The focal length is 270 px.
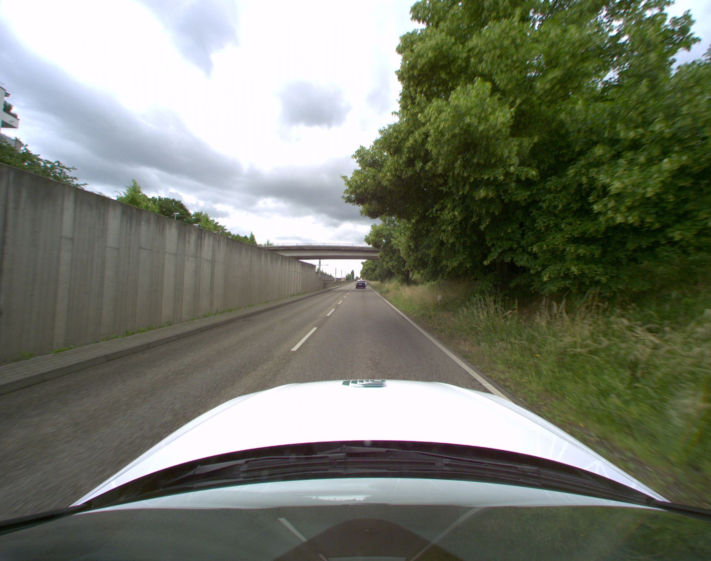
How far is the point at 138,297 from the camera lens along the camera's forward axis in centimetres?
719

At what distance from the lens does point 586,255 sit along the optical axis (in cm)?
489

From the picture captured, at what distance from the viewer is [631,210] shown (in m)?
3.91

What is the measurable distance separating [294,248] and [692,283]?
36.4 m

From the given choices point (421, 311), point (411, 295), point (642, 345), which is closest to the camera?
point (642, 345)

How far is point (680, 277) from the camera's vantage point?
506 cm

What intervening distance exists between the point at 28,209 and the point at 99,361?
299cm

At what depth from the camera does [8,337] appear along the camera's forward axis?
179 inches

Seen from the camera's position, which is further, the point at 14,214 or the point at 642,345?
the point at 14,214

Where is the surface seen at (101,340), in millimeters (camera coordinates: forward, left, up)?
(6153, 5982, -1398)

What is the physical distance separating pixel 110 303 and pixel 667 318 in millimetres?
10899

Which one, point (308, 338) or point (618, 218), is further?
point (308, 338)

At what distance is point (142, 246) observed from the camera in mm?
7274

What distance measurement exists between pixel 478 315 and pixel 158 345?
8.23 meters

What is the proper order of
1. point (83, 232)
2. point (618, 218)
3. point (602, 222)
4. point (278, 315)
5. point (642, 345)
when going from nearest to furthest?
point (642, 345) → point (618, 218) → point (602, 222) → point (83, 232) → point (278, 315)

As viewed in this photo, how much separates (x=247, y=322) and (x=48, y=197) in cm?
624

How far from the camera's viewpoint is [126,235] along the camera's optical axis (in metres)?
6.77

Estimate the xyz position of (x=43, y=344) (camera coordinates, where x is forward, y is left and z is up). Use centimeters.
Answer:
(503, 600, -122)

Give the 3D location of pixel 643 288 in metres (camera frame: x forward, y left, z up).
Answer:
(5.49, -5.84, -0.19)

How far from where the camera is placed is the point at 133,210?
22.9 ft

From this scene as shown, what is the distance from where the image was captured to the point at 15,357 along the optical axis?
462 cm

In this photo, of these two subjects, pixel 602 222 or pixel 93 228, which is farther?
pixel 93 228

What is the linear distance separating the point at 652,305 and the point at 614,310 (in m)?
0.52
